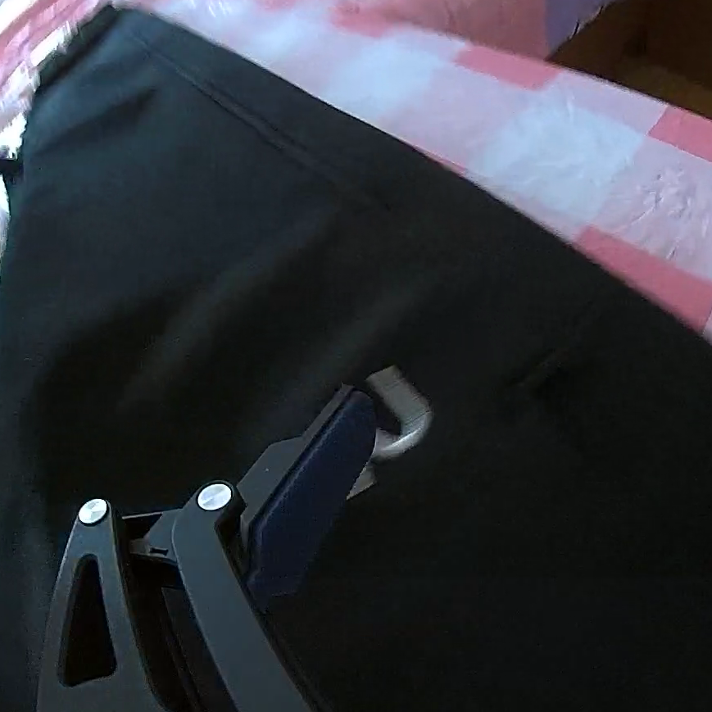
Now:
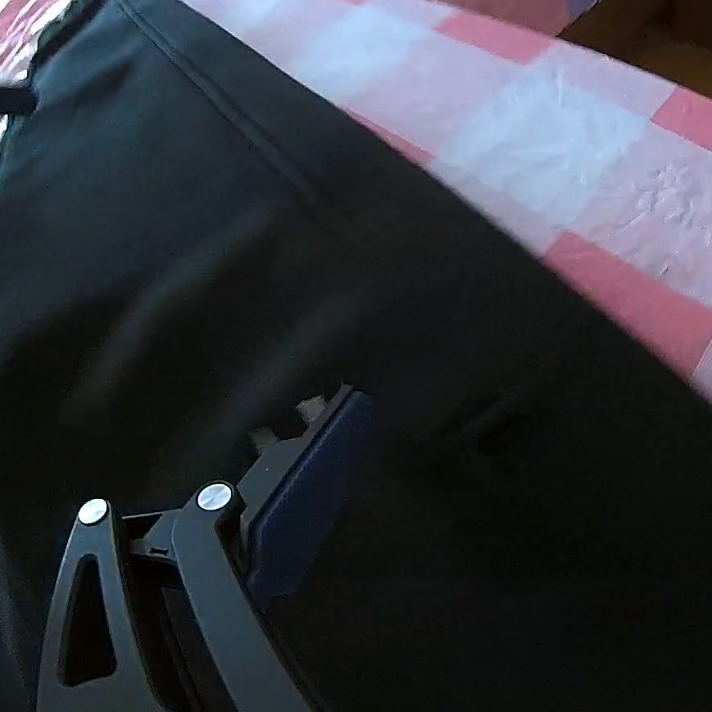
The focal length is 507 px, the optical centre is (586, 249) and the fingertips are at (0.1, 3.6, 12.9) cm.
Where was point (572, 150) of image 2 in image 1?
[586, 160]
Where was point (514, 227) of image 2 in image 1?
[548, 224]
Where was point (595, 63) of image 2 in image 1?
[598, 88]
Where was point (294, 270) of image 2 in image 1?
[356, 267]
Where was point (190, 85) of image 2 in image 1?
[223, 111]
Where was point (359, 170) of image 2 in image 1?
[408, 180]
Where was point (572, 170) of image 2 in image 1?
[587, 176]
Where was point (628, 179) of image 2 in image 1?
[635, 182]
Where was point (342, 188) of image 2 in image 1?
[394, 196]
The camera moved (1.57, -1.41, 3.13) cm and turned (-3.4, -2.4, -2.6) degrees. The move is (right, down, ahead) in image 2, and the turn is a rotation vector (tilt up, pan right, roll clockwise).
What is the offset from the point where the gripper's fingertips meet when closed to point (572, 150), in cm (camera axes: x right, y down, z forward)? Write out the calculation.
Same point in image 1: (586, 160)
Lens distortion: small
With the camera's turn undone = (586, 160) rotated by (3.4, 2.4, 2.6) degrees = (612, 129)
Disparity in x = 612 - 572 = 40 px
Pixels from centre = 612 - 586 = 26 px
Depth = (focal length * move right - pixels from centre * move ahead) / disparity = (507 * 1.57 - 26 * 3.13) / 40 = (795.99 - 81.38) / 40 = 714.61 / 40 = 17.9 cm
Right of the camera = (x - centre x) * depth / focal length = (572 - 586) * 17.9 / 507 = -0.5 cm
Down from the camera = (y - centre y) * depth / focal length = (150 - 249) * 17.9 / 507 = -3.5 cm
Offset = (right, down, depth) - fingertips = (-0.5, -3.5, 17.9) - (0.1, 3.6, 12.9) = (-0.6, -7.1, 5.0) cm
Would the fingertips close on that exact spot? no
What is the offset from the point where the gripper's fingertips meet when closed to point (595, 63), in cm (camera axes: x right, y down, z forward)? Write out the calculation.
Same point in image 1: (598, 88)
Lens distortion: small
With the camera's turn undone = (598, 88) rotated by (3.4, 2.4, 2.6) degrees = (628, 55)
Disparity in x = 628 - 595 = 33 px
Pixels from centre = 628 - 586 = 42 px
Depth = (focal length * move right - pixels from centre * move ahead) / disparity = (507 * 1.57 - 42 * 3.13) / 33 = (795.99 - 131.46) / 33 = 664.53 / 33 = 20.1 cm
Right of the camera ~ 0.3 cm
Down from the camera ~ -7.8 cm
Offset = (right, down, depth) - fingertips = (0.3, -7.8, 20.1) - (0.1, 3.6, 12.9) = (0.2, -11.4, 7.2) cm
Would the fingertips close on that exact spot? no
